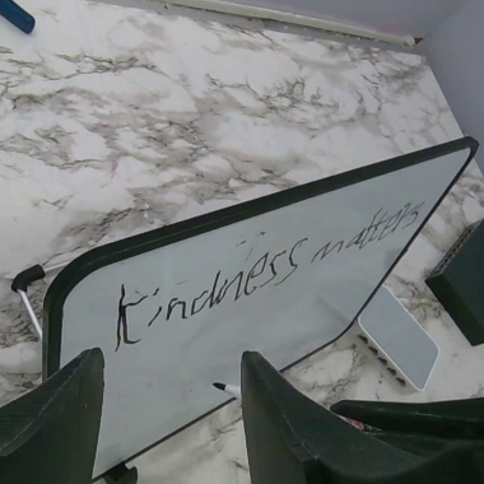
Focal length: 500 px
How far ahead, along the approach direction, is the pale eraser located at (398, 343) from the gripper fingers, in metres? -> roughly 0.207 metres
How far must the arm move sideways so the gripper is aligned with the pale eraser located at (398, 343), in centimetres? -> 21.3 centimetres to the right
